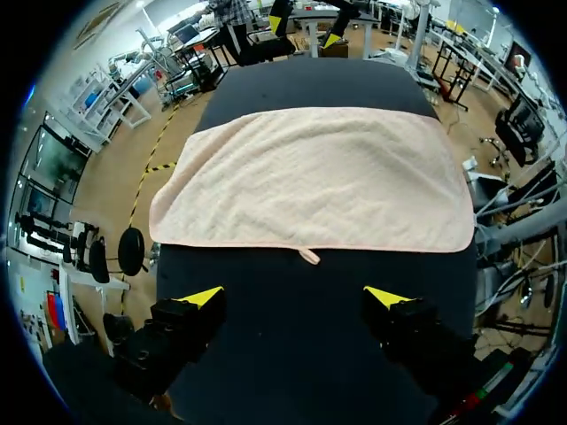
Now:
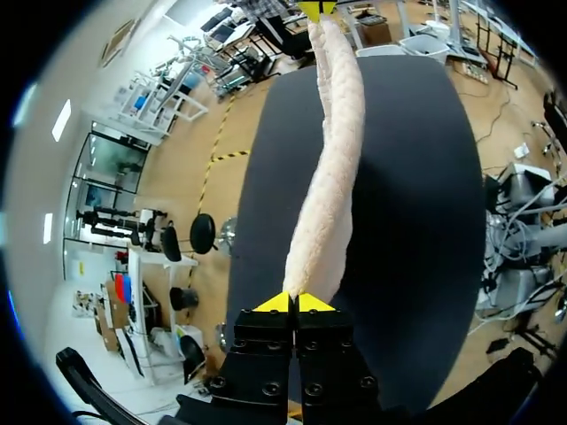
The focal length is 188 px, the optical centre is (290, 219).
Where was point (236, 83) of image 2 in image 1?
[184, 91]
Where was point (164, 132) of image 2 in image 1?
[105, 138]
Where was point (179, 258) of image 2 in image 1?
[107, 280]
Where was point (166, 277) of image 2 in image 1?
[99, 301]
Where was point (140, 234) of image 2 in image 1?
[72, 250]
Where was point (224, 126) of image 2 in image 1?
[163, 134]
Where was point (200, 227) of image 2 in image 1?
[128, 243]
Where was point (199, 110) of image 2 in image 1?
[143, 116]
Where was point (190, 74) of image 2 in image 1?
[143, 77]
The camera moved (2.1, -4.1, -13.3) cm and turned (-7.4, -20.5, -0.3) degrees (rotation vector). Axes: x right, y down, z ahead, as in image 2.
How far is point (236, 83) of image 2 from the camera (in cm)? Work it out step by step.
Same point in image 1: (184, 91)
Lens distortion: too large to triangulate
Depth ≈ 185.7 cm
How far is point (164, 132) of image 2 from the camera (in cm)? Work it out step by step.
Same point in image 1: (105, 138)
Lens distortion: too large to triangulate
Depth ≈ 281.2 cm
